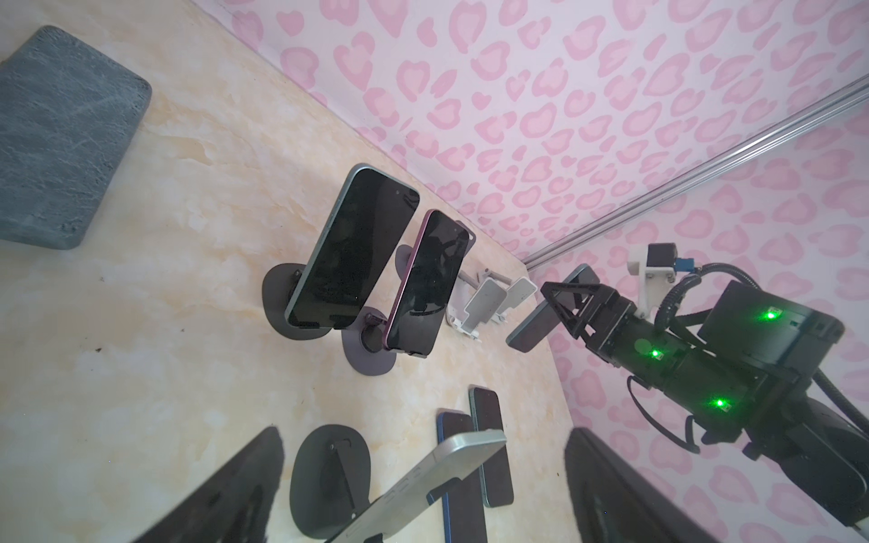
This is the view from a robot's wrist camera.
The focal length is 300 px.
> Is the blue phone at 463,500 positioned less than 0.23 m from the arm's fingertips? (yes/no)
No
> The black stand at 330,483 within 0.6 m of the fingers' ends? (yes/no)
Yes
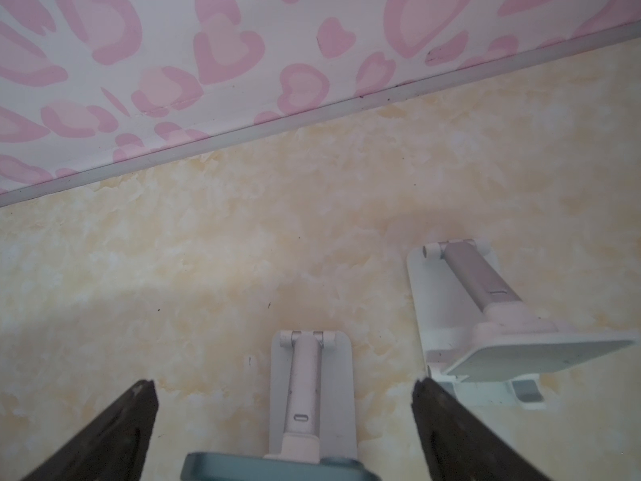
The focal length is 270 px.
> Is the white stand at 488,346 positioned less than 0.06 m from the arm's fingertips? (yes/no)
No
